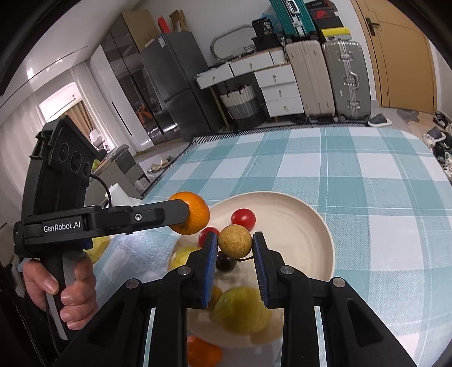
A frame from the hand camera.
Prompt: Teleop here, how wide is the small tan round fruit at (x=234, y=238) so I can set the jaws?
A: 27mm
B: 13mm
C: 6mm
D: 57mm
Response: A: 27mm

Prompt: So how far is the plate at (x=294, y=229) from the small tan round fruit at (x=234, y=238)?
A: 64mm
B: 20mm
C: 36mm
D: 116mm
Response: D: 116mm

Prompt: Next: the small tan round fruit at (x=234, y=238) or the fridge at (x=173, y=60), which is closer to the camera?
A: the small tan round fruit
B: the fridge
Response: A: the small tan round fruit

